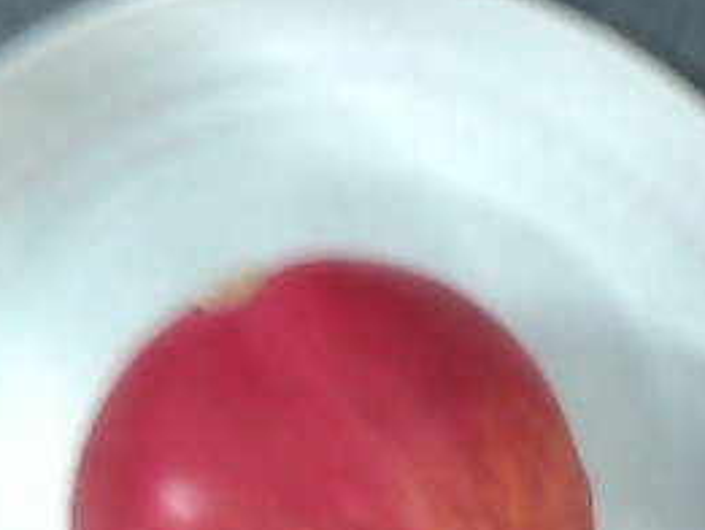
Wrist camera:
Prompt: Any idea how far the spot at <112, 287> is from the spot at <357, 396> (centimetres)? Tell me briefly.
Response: Estimated: 10.0 cm.

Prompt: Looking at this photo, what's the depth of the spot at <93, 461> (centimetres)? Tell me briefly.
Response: It's roughly 15.9 cm from the lens.

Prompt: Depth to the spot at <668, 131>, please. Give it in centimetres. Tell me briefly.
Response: Roughly 20.9 cm.

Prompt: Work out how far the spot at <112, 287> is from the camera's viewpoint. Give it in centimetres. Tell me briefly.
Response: It's about 23.8 cm away.

